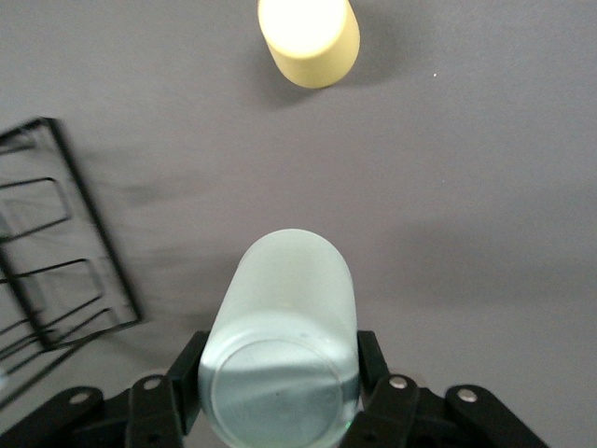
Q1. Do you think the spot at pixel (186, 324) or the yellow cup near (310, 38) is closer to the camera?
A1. the yellow cup near (310, 38)

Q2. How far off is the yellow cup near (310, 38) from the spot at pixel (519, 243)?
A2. 10.1 inches

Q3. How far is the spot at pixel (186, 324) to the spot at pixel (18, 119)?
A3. 10.5 inches

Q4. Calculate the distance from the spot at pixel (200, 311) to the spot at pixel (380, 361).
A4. 11.5 inches

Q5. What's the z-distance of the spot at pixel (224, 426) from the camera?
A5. 5.2 inches

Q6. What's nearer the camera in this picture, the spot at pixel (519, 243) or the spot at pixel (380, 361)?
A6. the spot at pixel (380, 361)

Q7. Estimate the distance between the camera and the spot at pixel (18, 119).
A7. 14.0 inches

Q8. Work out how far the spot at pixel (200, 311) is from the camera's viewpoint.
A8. 15.1 inches

